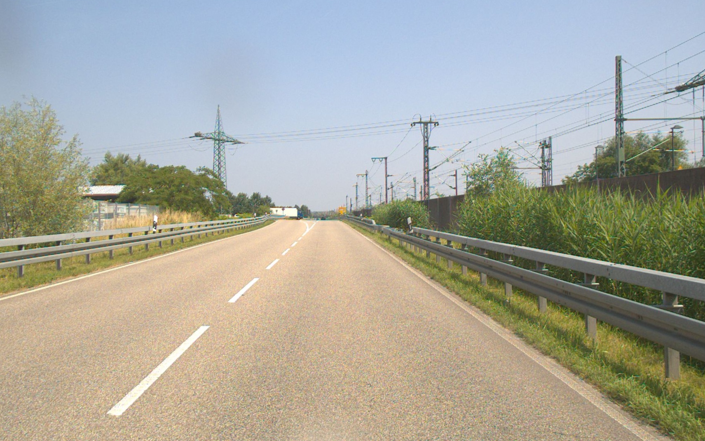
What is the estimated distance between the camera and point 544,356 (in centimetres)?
722

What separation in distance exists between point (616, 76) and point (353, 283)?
1901 inches

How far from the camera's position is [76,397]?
18.0 ft

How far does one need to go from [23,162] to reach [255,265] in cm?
701

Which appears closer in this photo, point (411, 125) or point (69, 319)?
point (69, 319)

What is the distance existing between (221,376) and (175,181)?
1599 inches

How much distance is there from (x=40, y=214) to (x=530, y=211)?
1357cm

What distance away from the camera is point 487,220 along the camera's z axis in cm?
1974

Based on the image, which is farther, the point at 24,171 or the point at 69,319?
the point at 24,171

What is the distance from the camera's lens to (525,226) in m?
16.1

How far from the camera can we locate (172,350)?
7301mm

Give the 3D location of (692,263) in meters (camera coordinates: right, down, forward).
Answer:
(4.66, 0.57, 9.20)

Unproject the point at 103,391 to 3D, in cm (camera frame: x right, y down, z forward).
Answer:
(-211, 138, 563)

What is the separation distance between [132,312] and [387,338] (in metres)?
4.14

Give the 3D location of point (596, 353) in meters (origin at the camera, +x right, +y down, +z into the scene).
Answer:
(2.46, 1.27, 6.75)

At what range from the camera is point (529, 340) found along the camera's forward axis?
8.11m

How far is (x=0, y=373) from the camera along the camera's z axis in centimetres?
620

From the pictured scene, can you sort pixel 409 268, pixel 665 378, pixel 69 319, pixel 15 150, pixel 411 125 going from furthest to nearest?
pixel 411 125 > pixel 15 150 > pixel 409 268 > pixel 69 319 > pixel 665 378

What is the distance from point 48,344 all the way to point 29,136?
530 inches

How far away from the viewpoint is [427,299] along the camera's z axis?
11.9 metres

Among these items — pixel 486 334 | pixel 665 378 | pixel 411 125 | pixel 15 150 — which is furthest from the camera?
pixel 411 125

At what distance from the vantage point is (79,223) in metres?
20.9
